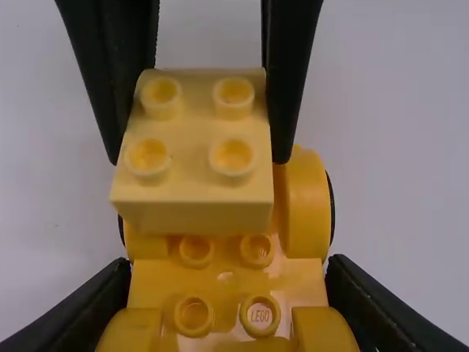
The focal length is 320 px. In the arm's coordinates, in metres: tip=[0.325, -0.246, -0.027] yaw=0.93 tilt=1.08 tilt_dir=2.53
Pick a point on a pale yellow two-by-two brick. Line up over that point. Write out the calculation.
Pale yellow two-by-two brick: at (194, 193)
Going straight down, the gripper lands at: (231, 275)
Error right in the image ≈ -0.004 m
Error up in the image ≈ 0.004 m
Image right, in the arm's axes = (cos(yaw), sin(yaw)) = (cos(0.93), sin(0.93)) = (0.598, 0.802)
Image up, in the arm's axes = (-sin(yaw), cos(yaw)) = (-0.802, 0.598)
Move = error right × image right + error up × image up = -0.004 × (0.598, 0.802) + 0.004 × (-0.802, 0.598) = (-0.006, -0.001) m
New position = tip + move = (0.325, -0.246) + (-0.006, -0.001) = (0.319, -0.247) m
Distance to move = √((-0.006)² + (-0.001)²) = 0.006 m
Lined up to begin with (within 0.02 m)? 0.006 < 0.02, so yes
